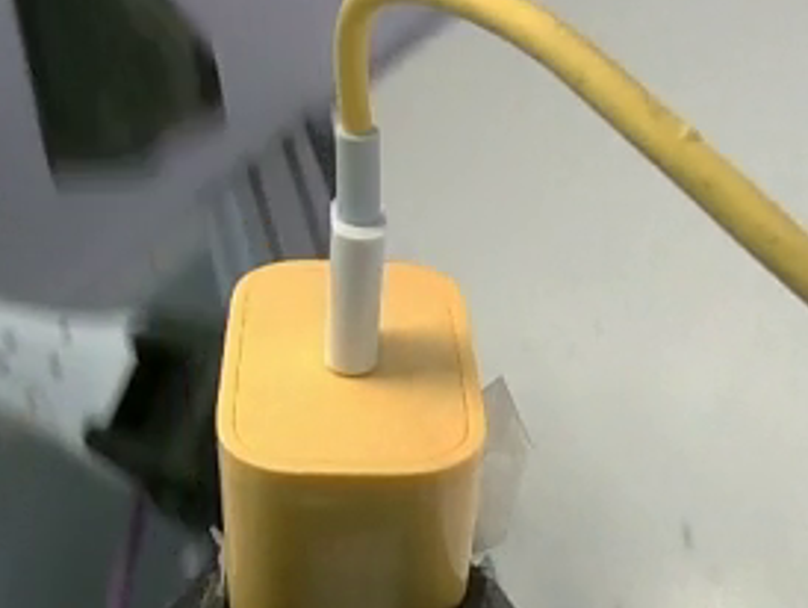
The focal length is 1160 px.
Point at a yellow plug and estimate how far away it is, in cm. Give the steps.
Position in the image: (349, 473)
Opposite edges: (225, 503), (476, 503)
Size in the image = 476 - 225 = 251 px
True size ~ 2.5 cm
Distance from the camera = focal length * true size / size in the image = 1160 * 2.5 / 251 = 11.6 cm
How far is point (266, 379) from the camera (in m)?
0.121
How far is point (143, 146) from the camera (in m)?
0.201
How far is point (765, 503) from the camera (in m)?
0.450
